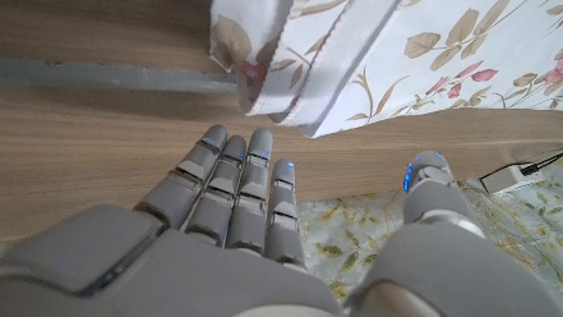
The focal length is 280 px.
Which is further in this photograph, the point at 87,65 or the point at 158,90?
the point at 158,90

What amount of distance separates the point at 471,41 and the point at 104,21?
0.706 ft

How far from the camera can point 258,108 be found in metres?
0.166

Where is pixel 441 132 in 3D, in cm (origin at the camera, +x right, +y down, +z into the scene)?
(21.8, -3.1, 40.0)

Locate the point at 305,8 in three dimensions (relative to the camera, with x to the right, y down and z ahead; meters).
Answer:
(0.010, -0.057, 0.124)

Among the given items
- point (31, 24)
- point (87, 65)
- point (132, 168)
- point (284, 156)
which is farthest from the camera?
point (284, 156)

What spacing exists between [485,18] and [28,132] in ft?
0.961

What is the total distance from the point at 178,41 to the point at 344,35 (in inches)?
3.61

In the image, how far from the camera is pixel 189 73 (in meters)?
0.186

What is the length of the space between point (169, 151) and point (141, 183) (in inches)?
2.33

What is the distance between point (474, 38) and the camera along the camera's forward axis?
0.191 m

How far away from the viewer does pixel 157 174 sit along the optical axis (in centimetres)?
27.6

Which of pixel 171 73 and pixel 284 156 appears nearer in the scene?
pixel 171 73

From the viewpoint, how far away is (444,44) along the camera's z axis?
18.4cm

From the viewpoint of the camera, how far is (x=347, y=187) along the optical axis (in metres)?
0.493

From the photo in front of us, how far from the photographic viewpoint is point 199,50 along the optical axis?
174 millimetres

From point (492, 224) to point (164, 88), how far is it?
75.0cm

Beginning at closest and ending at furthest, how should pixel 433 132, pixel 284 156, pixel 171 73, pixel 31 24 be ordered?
pixel 31 24 → pixel 171 73 → pixel 284 156 → pixel 433 132

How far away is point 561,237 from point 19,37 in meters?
1.080

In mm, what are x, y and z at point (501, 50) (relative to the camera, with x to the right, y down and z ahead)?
(160, -72, 220)

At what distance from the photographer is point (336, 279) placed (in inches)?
17.44

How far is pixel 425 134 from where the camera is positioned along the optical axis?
1.285 feet

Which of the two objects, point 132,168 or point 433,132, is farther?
point 433,132
